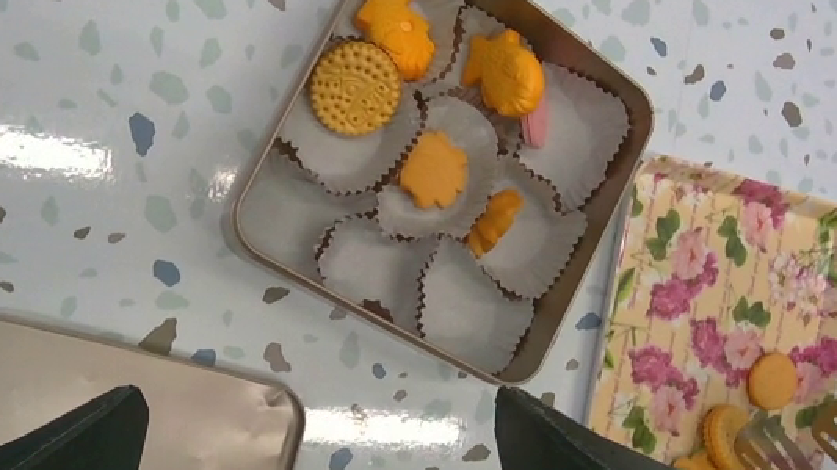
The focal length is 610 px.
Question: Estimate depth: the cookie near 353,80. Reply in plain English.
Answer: I'd estimate 32 cm.

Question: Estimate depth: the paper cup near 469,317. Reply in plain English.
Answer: I'd estimate 37 cm.

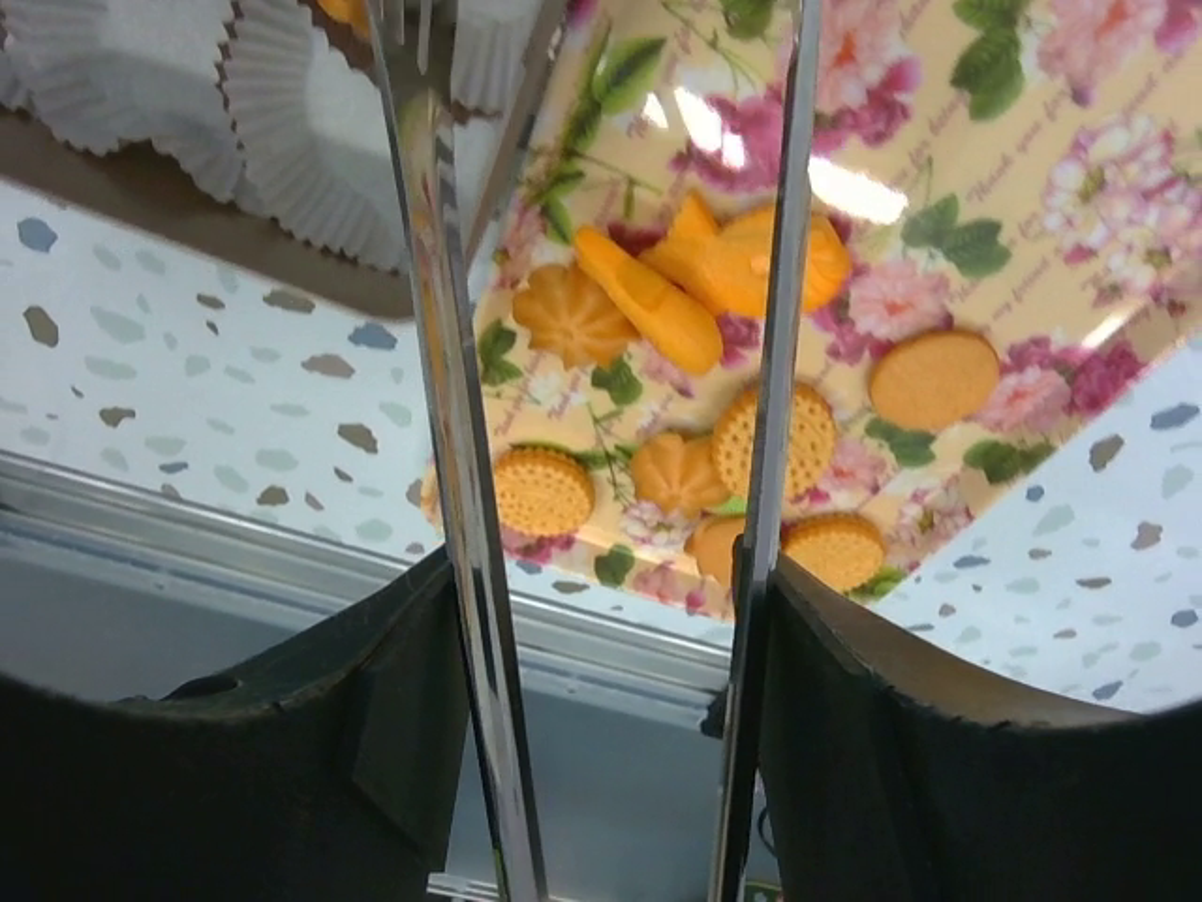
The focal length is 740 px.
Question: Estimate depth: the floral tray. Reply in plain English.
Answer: I'd estimate 21 cm.

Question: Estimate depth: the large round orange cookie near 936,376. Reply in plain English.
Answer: I'd estimate 26 cm.

